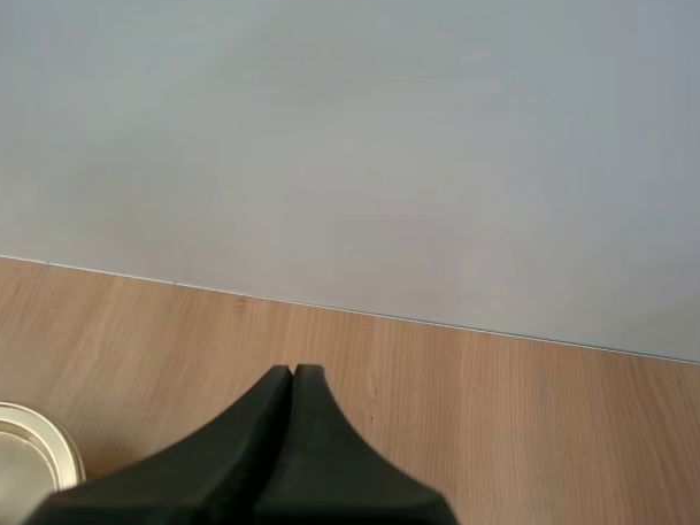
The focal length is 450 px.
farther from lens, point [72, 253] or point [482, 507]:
point [72, 253]
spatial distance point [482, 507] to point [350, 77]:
319 mm
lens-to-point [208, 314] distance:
427 mm
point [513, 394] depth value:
386 mm
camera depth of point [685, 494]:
345 mm
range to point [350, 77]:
220 mm
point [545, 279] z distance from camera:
337 mm
